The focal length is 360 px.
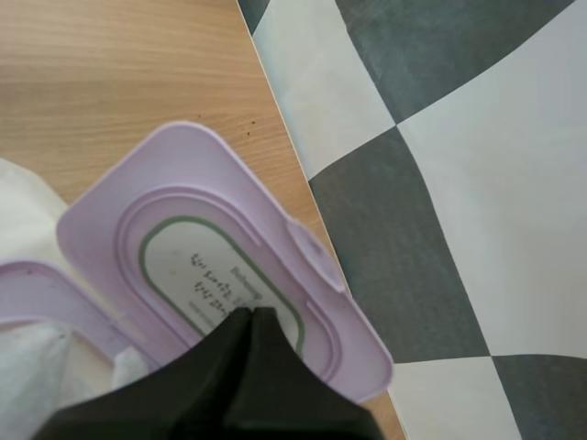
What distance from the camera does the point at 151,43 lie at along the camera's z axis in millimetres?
265

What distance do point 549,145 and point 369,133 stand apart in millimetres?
108

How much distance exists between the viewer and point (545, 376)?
0.182 m

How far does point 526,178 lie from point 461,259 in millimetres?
60

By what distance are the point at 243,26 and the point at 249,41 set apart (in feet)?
0.055

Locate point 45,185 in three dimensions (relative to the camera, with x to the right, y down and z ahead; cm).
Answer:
(-13.8, -2.1, 19.4)

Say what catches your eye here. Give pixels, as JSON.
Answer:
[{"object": "open lid", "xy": [220, 266]}]

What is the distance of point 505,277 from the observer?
19.0 centimetres

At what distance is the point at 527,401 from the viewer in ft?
0.628

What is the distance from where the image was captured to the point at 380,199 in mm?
247

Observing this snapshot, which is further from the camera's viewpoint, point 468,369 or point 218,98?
point 218,98

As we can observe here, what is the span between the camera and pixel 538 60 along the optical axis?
160 millimetres

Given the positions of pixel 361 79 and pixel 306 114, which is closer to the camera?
pixel 361 79

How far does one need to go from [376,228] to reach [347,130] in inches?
2.90

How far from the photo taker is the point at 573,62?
0.493 ft

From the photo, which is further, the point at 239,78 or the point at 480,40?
the point at 239,78

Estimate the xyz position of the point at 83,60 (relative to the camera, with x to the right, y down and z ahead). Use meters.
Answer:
(-0.140, -0.108, 0.231)

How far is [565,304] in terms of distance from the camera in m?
0.166
